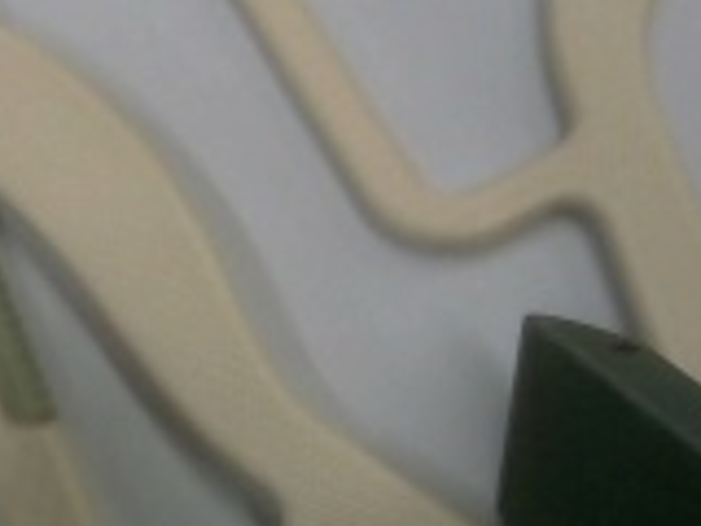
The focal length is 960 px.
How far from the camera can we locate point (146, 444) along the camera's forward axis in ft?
0.36

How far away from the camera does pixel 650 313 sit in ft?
0.38

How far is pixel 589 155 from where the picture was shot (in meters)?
0.12

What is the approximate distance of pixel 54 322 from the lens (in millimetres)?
113

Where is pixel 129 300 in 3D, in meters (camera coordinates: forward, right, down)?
(0.113, -0.027, 0.004)

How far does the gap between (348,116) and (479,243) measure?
0.90 inches

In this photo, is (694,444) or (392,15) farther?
(392,15)

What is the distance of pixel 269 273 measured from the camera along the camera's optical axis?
11.8 centimetres

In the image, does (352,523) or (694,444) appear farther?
(352,523)

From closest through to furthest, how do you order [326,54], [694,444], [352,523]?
[694,444] < [352,523] < [326,54]

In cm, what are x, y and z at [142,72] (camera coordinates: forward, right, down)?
(12.7, -2.8, -2.6)

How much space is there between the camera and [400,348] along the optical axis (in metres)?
0.12

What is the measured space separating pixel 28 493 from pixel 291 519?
0.100ft

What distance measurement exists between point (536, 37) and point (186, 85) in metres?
0.04

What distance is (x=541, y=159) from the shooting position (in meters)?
0.12

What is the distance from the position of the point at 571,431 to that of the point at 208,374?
0.04 metres

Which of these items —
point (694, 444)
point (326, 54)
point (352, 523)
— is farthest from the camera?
point (326, 54)

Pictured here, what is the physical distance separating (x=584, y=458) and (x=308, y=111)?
6.0cm

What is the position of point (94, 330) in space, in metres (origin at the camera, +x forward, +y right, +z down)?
(0.113, -0.031, 0.008)

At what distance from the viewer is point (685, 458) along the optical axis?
0.07 m

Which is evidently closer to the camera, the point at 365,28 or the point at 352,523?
the point at 352,523

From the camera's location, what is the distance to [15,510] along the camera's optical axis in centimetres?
10.3

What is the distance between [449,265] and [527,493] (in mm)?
35
